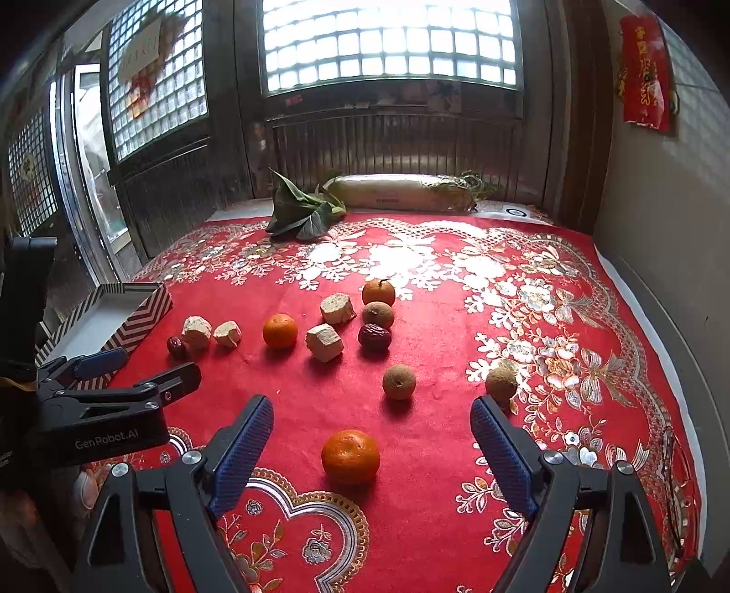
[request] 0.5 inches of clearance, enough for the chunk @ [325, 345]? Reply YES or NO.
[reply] NO
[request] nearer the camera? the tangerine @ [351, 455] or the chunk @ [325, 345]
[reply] the tangerine
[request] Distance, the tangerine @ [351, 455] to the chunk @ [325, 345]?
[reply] about 3.8 inches
